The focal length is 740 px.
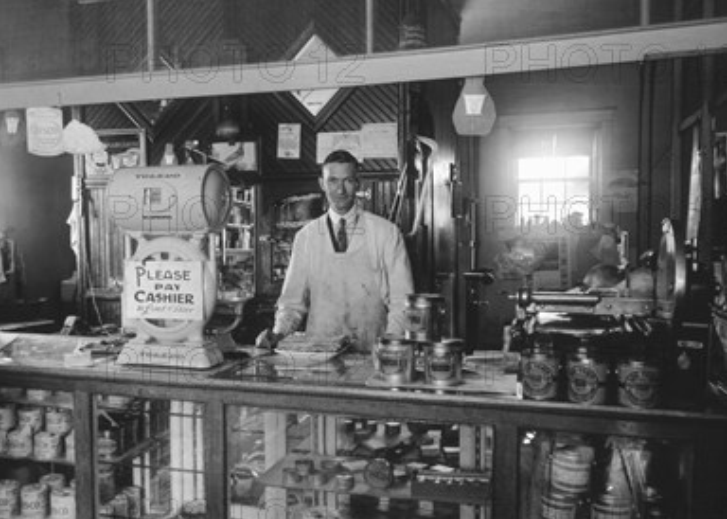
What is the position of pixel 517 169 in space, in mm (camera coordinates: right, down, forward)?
(1495, -874, 7526)

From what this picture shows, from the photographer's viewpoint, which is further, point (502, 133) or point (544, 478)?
point (502, 133)

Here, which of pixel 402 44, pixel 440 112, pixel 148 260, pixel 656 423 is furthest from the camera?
pixel 440 112

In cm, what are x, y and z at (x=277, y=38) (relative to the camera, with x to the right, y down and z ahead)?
(-71, -179, 610)

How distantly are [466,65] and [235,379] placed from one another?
138 cm

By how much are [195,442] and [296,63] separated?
1568 mm

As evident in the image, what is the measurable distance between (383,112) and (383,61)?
9.84 feet

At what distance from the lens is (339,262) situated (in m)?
3.96

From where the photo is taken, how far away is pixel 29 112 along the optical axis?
6.22 m

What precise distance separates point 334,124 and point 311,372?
3.54m

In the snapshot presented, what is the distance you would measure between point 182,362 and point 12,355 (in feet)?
2.80

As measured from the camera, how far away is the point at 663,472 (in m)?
2.55

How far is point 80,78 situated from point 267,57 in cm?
320

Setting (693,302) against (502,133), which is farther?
(502,133)

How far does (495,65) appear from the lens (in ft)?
8.81

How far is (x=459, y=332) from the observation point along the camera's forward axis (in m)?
6.53

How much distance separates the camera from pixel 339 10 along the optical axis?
6.02 metres

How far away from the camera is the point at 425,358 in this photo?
2.54m

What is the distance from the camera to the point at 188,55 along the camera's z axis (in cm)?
622

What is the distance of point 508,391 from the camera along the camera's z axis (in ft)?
7.89

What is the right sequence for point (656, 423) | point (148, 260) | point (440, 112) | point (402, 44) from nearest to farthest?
1. point (656, 423)
2. point (148, 260)
3. point (402, 44)
4. point (440, 112)

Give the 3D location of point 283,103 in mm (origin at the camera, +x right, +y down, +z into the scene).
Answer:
(-647, -1240, 5947)
